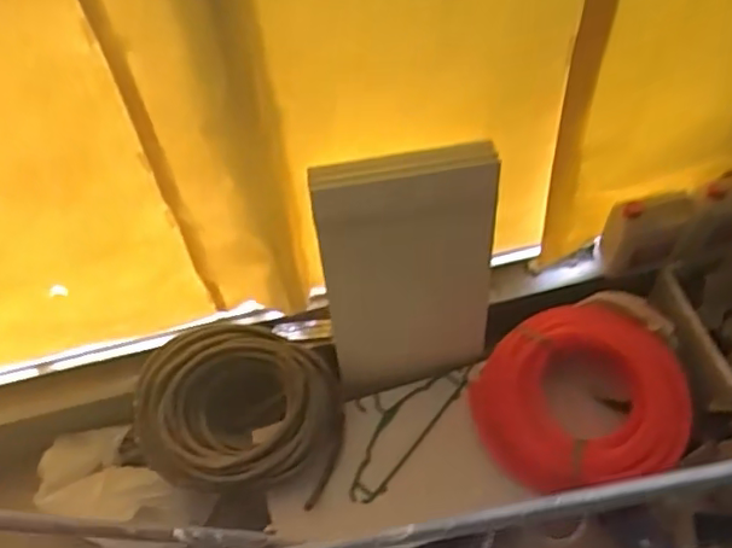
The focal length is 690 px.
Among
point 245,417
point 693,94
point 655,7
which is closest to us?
point 655,7

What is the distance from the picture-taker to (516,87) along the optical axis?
3.832 ft

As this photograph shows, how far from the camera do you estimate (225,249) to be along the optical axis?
1400 millimetres

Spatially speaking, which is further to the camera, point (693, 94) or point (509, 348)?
point (509, 348)

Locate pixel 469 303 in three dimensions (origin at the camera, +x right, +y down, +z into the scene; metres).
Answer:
(0.225, 0.064, 1.513)

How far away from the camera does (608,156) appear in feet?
4.641

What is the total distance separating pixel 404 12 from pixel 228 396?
989 millimetres

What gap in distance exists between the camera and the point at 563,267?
63.71 inches

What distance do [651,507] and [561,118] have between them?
0.811 m

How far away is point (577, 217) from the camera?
5.060ft

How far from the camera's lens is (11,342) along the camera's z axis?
4.896ft

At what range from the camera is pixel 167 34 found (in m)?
0.986

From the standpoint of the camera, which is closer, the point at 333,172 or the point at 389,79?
the point at 389,79

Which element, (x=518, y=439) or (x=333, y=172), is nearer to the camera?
(x=333, y=172)

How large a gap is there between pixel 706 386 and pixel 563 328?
1.226 feet

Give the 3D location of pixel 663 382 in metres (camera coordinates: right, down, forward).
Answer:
(0.606, 0.220, 1.414)

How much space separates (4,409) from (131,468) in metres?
0.325

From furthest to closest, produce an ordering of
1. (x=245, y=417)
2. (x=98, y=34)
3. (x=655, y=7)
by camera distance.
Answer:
(x=245, y=417) → (x=655, y=7) → (x=98, y=34)

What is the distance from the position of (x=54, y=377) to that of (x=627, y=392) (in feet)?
4.204

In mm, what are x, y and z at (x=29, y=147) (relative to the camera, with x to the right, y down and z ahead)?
(-528, -198, 1091)

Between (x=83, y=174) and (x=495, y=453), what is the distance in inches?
38.37

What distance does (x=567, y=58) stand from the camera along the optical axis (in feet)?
3.768

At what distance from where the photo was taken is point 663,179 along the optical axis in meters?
1.476
